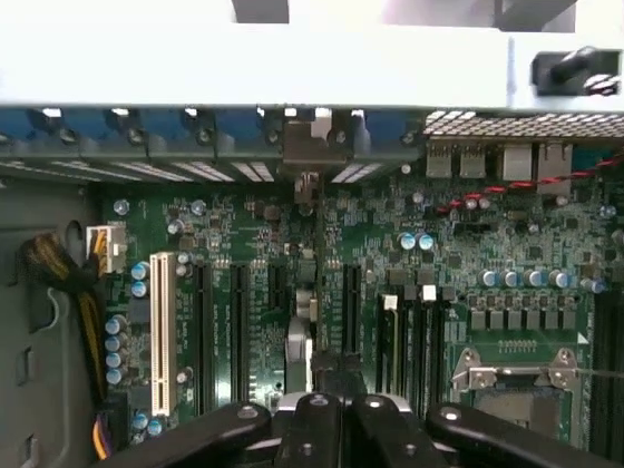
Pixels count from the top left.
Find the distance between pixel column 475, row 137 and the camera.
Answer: about 20.5 centimetres
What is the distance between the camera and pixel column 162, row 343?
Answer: about 23.0 centimetres
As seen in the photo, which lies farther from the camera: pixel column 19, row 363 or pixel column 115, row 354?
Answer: pixel column 115, row 354
